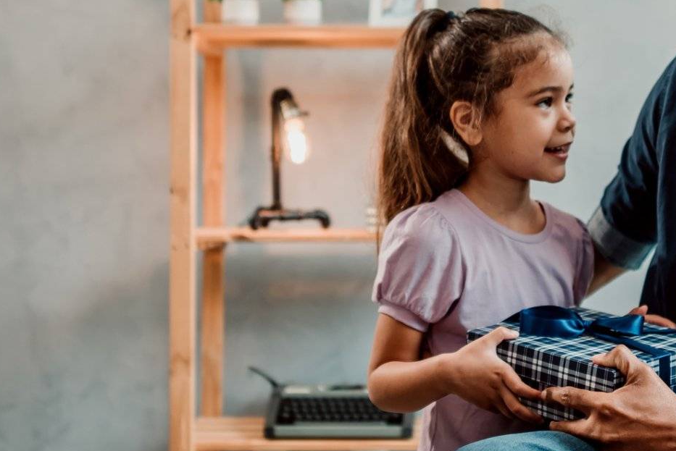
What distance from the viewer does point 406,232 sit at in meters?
1.46

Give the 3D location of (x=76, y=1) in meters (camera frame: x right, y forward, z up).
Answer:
(-0.59, 2.52, 0.51)

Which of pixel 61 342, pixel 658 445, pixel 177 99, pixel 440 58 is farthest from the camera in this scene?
pixel 61 342

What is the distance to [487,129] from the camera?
59.1 inches

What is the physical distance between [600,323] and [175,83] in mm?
1142

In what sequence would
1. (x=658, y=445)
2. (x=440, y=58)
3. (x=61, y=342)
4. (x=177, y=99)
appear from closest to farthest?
1. (x=658, y=445)
2. (x=440, y=58)
3. (x=177, y=99)
4. (x=61, y=342)

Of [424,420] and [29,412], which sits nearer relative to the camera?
[424,420]

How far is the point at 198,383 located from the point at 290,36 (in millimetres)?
863

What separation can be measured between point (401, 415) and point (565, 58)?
38.8 inches

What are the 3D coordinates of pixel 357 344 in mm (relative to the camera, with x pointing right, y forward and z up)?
(47, 2505, -271)

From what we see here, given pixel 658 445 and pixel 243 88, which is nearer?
pixel 658 445

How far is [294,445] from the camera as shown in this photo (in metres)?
2.20

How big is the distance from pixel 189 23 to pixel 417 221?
35.9 inches

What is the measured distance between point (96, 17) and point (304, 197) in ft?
2.05

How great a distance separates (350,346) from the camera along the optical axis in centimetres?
251

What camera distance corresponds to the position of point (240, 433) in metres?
2.29

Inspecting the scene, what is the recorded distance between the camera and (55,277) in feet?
8.42

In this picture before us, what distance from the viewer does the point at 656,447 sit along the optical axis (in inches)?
47.7

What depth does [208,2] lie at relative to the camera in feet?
7.73

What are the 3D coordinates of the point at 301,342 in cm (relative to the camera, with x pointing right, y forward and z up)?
(-8, 252, -26)

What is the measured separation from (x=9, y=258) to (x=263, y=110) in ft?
2.18

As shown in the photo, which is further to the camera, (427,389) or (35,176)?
(35,176)

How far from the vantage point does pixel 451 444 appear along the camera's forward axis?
148 centimetres
